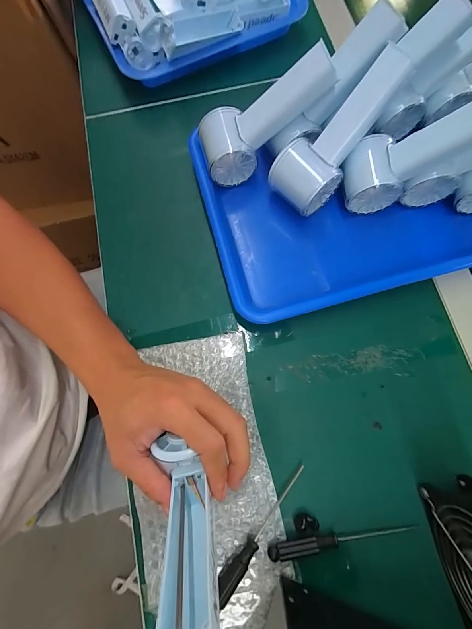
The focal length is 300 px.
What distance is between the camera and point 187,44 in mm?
354

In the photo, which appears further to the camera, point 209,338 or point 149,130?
point 149,130

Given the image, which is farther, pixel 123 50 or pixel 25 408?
pixel 123 50

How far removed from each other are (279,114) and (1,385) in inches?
14.42

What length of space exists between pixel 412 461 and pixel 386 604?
4.51 inches

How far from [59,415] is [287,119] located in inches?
16.11

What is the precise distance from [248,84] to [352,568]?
54.8 cm

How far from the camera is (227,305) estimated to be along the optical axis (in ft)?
1.037

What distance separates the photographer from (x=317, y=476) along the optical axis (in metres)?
0.275

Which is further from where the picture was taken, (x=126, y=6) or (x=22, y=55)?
(x=22, y=55)

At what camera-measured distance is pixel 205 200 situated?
0.324 metres

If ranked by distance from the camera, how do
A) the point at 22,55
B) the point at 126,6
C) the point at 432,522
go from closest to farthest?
the point at 432,522 < the point at 126,6 < the point at 22,55

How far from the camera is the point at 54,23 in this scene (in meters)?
0.403

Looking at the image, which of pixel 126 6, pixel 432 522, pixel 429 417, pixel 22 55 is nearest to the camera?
pixel 432 522

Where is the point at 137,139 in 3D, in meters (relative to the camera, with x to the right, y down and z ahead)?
(-0.131, -0.232, 0.396)

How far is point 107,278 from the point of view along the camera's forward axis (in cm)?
32.9

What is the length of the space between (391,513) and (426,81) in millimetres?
419

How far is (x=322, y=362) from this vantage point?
0.301 m

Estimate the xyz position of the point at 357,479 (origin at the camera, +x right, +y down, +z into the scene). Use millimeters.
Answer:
(111, 151, 273)

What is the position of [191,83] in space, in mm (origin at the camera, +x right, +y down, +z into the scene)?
(-59, -305, 394)

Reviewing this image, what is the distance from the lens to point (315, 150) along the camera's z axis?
0.297 m

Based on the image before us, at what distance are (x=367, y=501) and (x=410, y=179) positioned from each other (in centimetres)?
30.6

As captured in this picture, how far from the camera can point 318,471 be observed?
0.276 meters
